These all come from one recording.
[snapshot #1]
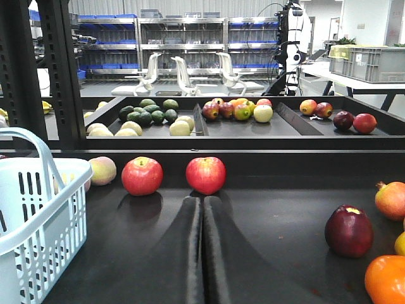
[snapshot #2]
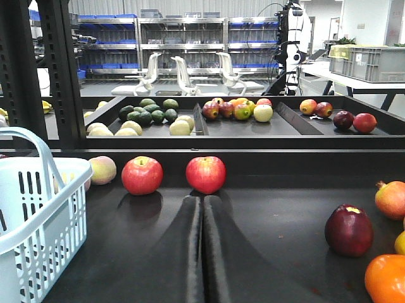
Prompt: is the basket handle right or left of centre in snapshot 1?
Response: left

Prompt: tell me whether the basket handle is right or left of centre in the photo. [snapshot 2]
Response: left

